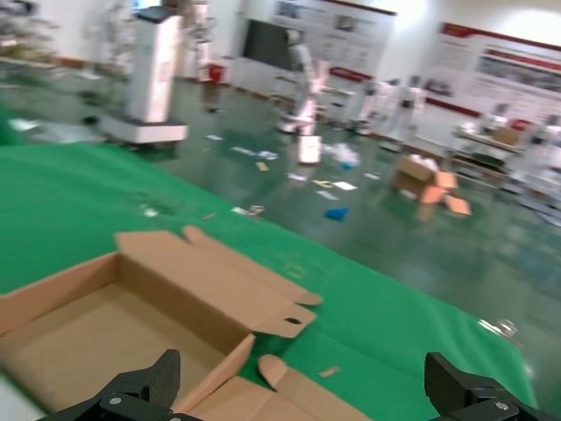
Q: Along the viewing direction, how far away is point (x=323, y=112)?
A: I'd say 239.6 in.
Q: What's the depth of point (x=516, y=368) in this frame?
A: It's about 23.3 in away.
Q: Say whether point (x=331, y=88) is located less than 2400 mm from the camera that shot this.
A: No
